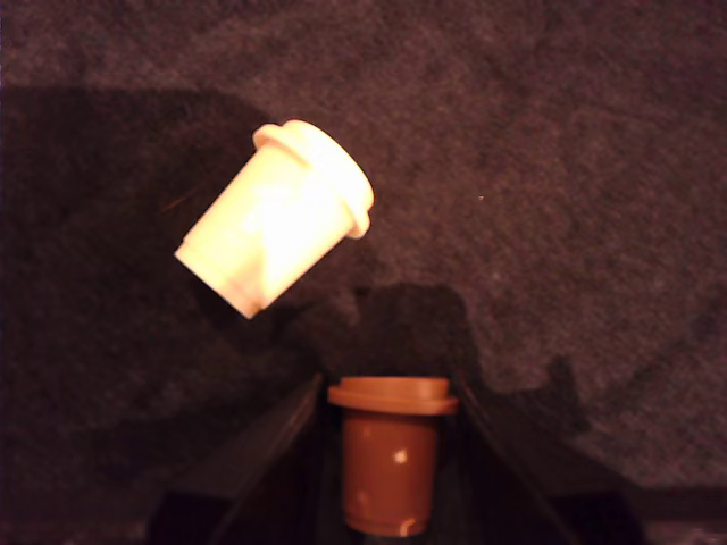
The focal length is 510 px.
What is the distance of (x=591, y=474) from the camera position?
79mm

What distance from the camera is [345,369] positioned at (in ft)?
0.442

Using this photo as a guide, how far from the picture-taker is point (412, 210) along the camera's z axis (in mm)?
153

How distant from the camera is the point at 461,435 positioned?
0.389ft

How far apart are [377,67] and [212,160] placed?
0.062 metres

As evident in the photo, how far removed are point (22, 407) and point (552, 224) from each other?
0.492 feet

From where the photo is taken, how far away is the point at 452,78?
17.0cm

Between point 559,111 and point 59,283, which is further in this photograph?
point 559,111

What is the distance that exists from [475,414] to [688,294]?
98 millimetres

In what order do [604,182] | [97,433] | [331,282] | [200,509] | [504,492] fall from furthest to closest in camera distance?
[604,182] → [331,282] → [97,433] → [504,492] → [200,509]

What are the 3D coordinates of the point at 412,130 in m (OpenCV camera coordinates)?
(0.014, -0.046, 0.161)

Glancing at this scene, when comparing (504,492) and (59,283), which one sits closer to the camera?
(504,492)

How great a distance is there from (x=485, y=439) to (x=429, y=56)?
12.8 cm

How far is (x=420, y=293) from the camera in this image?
0.145 metres

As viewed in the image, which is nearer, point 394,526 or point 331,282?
point 394,526

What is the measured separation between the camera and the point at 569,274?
0.155 meters

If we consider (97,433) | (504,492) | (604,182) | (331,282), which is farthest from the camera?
(604,182)

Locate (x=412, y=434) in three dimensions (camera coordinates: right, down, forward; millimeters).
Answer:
(10, 33, 108)

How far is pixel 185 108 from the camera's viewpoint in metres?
0.149

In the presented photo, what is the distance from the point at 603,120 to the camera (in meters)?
0.176

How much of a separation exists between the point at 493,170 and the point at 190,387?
0.109 m

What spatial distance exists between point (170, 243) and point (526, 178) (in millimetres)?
108

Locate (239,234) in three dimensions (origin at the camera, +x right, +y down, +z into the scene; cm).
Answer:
(-2.9, -1.0, 11.8)
